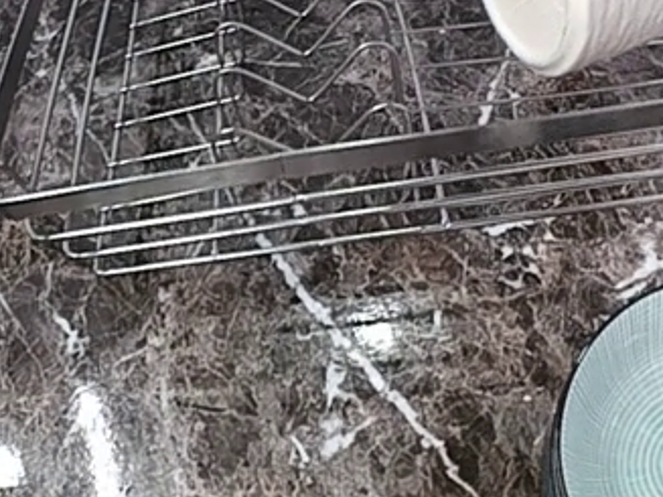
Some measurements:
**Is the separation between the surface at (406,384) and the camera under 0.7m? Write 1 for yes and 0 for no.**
1

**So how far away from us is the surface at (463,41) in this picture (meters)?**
0.410m

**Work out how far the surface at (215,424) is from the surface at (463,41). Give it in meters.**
0.265m

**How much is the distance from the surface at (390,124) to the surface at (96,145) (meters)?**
0.180m

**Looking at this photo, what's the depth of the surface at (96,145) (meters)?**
0.410m

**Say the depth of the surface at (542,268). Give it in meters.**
0.325m

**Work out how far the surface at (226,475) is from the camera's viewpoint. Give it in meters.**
0.295m

